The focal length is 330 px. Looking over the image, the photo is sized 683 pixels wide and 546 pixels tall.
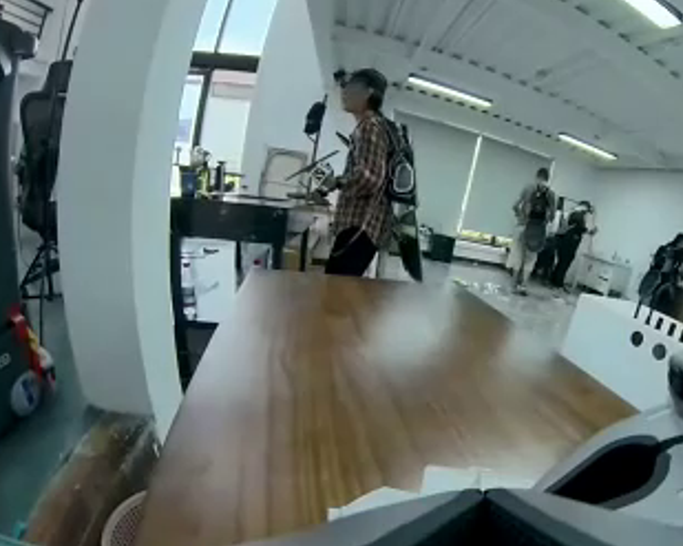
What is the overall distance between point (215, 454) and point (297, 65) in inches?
247.36

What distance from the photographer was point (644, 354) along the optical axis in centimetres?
142.1

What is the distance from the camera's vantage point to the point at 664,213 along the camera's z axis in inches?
129.92

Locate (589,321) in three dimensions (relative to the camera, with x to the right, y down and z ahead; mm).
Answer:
(1807, 335, 1997)

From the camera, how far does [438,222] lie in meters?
5.326

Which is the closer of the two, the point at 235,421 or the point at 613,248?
the point at 235,421

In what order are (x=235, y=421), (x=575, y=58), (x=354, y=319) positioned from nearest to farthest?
1. (x=235, y=421)
2. (x=354, y=319)
3. (x=575, y=58)

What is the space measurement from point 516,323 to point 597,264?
490.0 centimetres

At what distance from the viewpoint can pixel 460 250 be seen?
5271 mm

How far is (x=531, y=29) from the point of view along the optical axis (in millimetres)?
2464

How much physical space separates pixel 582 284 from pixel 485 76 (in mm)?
3458

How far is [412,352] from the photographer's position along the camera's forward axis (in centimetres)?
50.5

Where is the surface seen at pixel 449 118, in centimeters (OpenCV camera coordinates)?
(153.0, -246.3, 488.3)

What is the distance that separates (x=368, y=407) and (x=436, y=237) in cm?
528.8

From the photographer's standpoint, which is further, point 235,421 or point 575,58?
point 575,58

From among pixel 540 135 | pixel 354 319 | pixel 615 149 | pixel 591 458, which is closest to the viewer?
pixel 591 458

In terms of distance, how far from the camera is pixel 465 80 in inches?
151.69

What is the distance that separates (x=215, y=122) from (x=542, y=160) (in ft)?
18.396

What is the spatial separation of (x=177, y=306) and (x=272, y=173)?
4.756m

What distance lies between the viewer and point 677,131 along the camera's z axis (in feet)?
8.652

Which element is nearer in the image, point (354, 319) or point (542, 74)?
point (354, 319)

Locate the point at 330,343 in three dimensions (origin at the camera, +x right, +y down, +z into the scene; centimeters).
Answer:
(-1.9, 10.6, 51.8)

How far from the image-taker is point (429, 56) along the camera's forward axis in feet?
12.192
